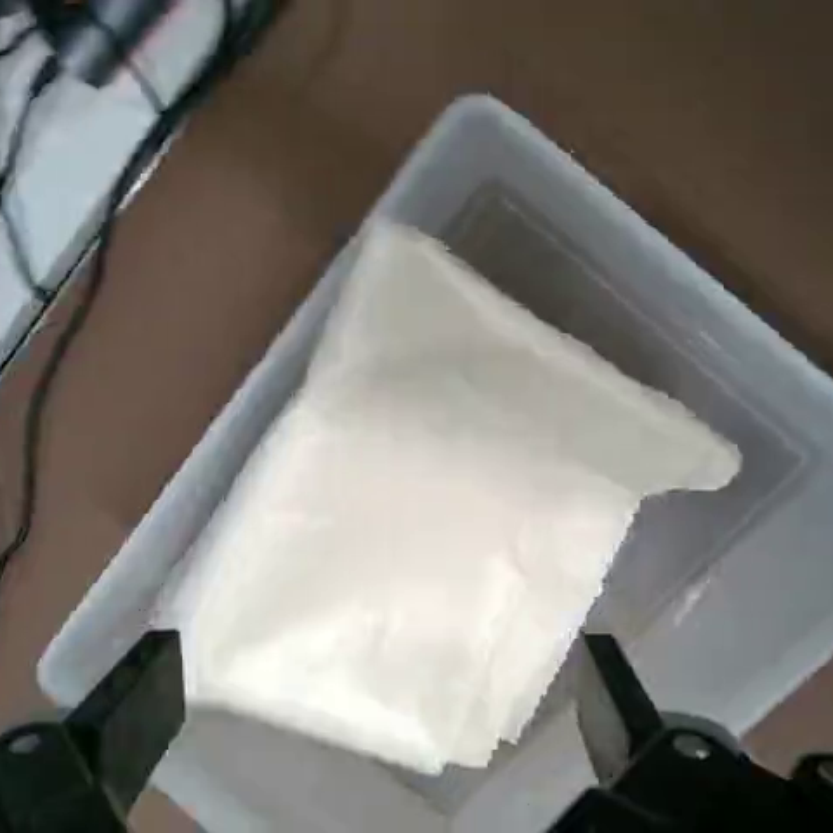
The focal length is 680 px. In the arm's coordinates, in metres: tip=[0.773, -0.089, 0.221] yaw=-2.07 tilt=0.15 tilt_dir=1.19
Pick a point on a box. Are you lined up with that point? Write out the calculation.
Box: pixel (740, 585)
Going straight down, the gripper lands at: (434, 539)
Gap right in the image: about 0.134 m
Gap up in the image: about -0.051 m
Image right, in the arm's axes = (cos(yaw), sin(yaw)) = (cos(-2.07), sin(-2.07)) = (-0.479, -0.878)
Image up, in the arm's axes = (-sin(yaw), cos(yaw)) = (0.878, -0.479)
Move = gap right * image right + gap up * image up = 0.134 * (-0.479, -0.878) + (-0.051) * (0.878, -0.479) = (-0.109, -0.093) m
Target = tip + move = (0.773, -0.089) + (-0.109, -0.093) = (0.664, -0.182) m
Distance to move = sqrt((-0.109)^2 + (-0.093)^2) = 0.143 m
Lined up (within 0.02 m)? 0.143 >= 0.02, so no
